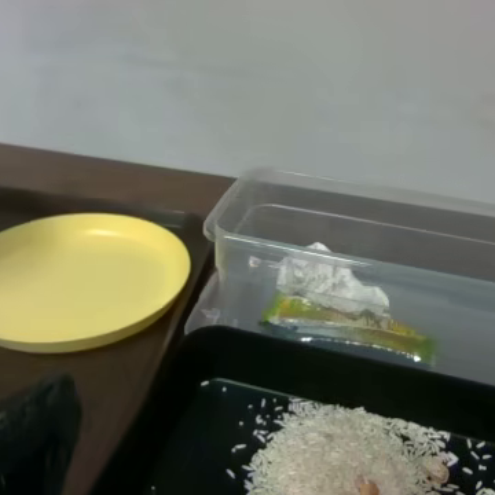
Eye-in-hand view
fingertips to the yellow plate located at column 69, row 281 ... 339 millimeters
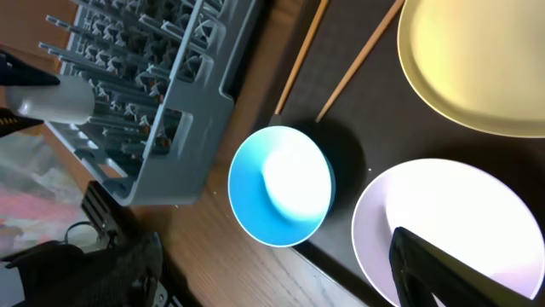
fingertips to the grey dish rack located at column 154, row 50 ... 449 millimeters
